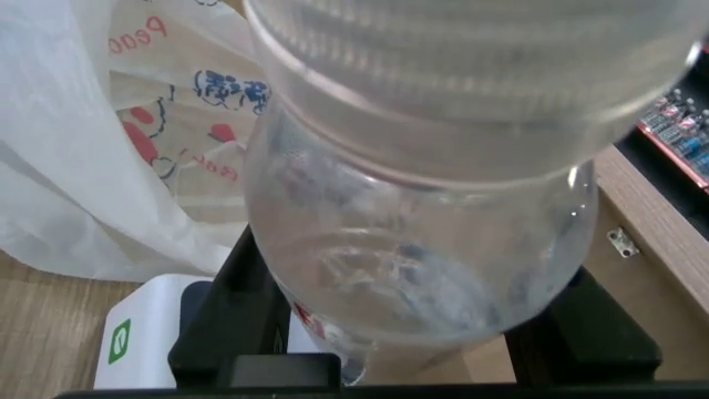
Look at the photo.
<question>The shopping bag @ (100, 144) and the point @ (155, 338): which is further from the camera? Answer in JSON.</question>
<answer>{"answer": "shopping bag"}</answer>
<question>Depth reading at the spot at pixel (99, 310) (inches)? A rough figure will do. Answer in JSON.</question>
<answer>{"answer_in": 8}</answer>
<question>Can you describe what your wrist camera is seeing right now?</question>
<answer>A clear, rounded container with a ridged upper part fills the middle of the view, close to the black gripper jaws. Behind it on the left are a white plastic bag with printed writing and a white object with a green logo, resting on a wood-look surface. On the right there is a wooden edge with a small metal fitting, and a dark area with many small colourful items beyond it.</answer>
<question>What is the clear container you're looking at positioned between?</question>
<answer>The black gripper jaws</answer>
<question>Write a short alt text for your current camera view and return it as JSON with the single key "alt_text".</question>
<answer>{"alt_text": "Close-up of a clear container at a robot's black gripper, with a printed plastic bag behind it"}</answer>
